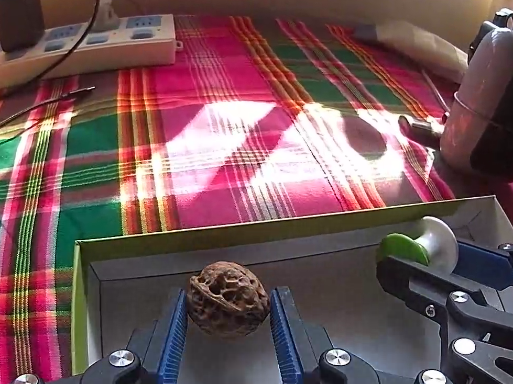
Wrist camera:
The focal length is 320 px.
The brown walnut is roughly 0.028 metres across.
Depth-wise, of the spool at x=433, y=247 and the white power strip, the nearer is the spool.
